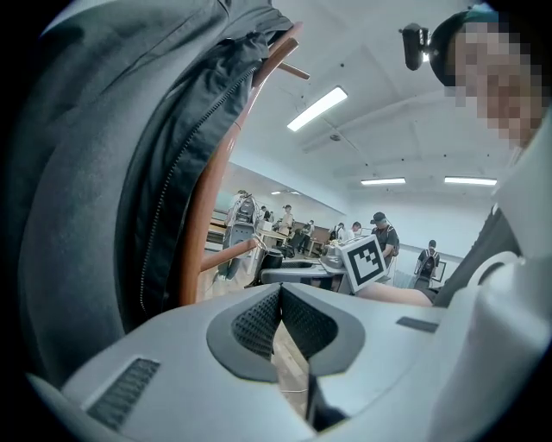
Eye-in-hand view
<question>Estimate the real-world distance between the point at (x=354, y=152) and the stand at pixel (x=206, y=217). Give it in inches.</question>
<answer>~154.8 in</answer>
<question>does the camera sit more than 4 in from the stand at pixel (x=206, y=217)
Return a boolean.</question>
<answer>true</answer>
<question>Distance, the point at (x=366, y=129) to the point at (x=289, y=196)? Give it in inches.</question>
<answer>~118.1 in</answer>
<question>distance from camera to the point at (x=354, y=152)? Give it in inches.</question>
<answer>~115.3 in</answer>
<question>Let me know the depth of the point at (x=266, y=139). Give it in inches.</question>
<answer>~122.8 in</answer>
<question>Say which is more distant from the camera: the point at (x=350, y=276) or the point at (x=366, y=129).</question>
<answer>the point at (x=366, y=129)</answer>
<question>What's the camera depth reading for the point at (x=289, y=196)? Give it in inches.</question>
<answer>~175.7 in</answer>
